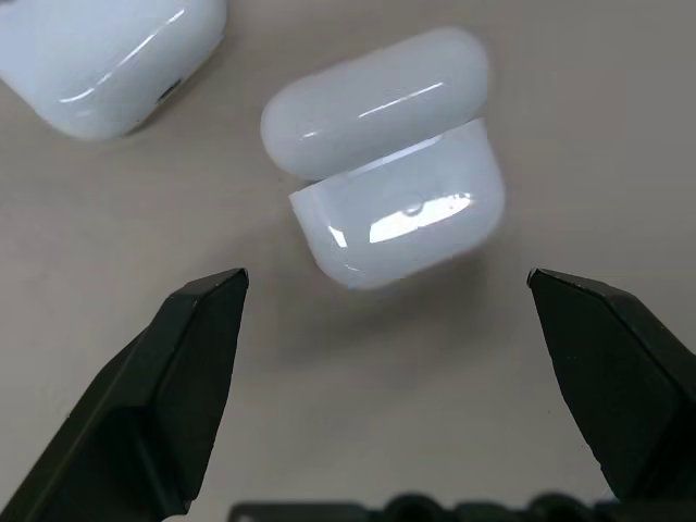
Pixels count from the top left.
I need to know which is nearer the camera, the white case located at (387,201) or the surface at (620,362).

The surface at (620,362).

Let me know the depth of the surface at (265,77).

0.102 m.

how far is the white case located at (387,201) from the surface at (110,89) in real life

0.062 m.

depth of the surface at (584,419)

0.080 m.

Distance of the surface at (345,218) from the lens?

0.096 m.

Compare the depth of the surface at (263,214) and the surface at (110,89); which is closer to the camera?

The surface at (110,89).

Using depth, how far is the surface at (175,315) from the surface at (345,218)?

0.042 m.

